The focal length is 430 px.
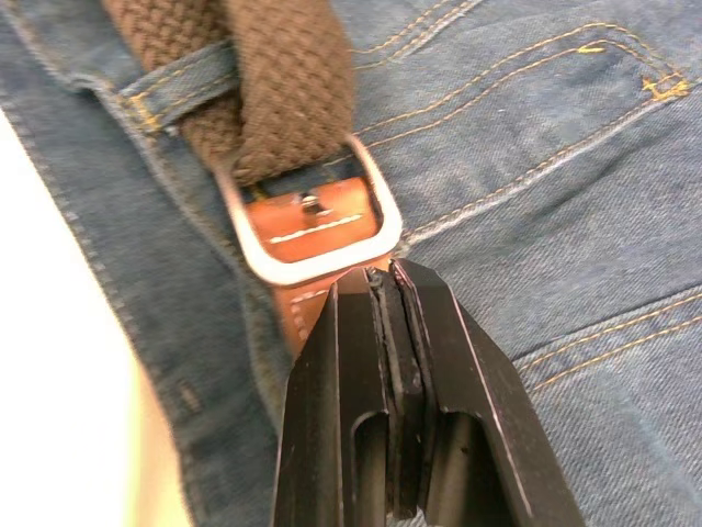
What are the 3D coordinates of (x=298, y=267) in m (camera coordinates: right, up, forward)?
(-0.012, -0.002, 0.100)

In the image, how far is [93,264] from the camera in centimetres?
10.6

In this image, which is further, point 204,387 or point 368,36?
point 368,36

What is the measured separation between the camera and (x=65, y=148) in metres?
0.118

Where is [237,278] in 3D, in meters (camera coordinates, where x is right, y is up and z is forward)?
(-0.029, -0.005, 0.109)

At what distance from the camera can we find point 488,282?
11.2cm

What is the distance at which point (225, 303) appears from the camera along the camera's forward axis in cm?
10.7

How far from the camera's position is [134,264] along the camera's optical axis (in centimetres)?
10.7

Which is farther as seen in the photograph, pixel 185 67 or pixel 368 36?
pixel 368 36

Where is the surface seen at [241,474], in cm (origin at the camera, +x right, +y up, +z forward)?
(-2.3, -4.6, 9.2)

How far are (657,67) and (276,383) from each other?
155 millimetres

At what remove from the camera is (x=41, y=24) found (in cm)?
12.5

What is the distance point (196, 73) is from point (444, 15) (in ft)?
0.292

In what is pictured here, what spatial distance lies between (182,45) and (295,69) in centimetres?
3.3

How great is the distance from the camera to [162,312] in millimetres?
104

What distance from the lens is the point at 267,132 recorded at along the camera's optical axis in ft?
0.338

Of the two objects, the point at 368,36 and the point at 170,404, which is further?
the point at 368,36

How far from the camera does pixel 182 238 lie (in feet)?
0.366

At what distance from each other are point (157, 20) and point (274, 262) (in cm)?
7.0

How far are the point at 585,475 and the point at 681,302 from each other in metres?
0.054

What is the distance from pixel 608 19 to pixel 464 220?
0.097 meters
